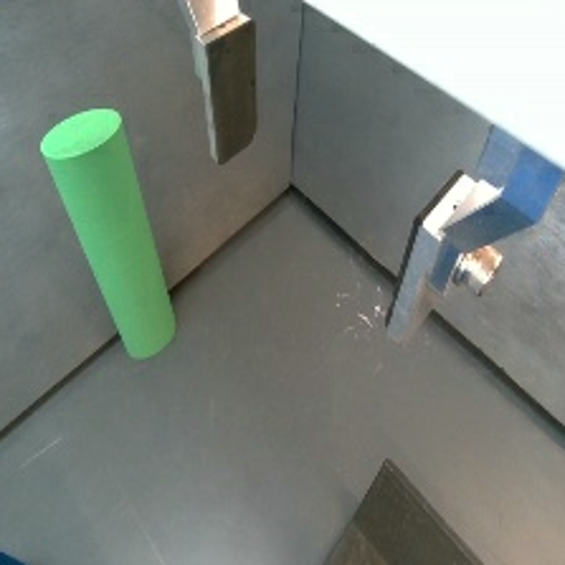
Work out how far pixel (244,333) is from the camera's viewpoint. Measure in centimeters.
33.6 cm
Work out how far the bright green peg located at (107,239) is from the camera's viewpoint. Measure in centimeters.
24.7 cm
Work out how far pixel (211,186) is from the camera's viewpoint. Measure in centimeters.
36.7 cm
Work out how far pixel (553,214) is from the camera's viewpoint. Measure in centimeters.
29.3 cm
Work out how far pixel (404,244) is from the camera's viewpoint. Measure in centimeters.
35.1 cm
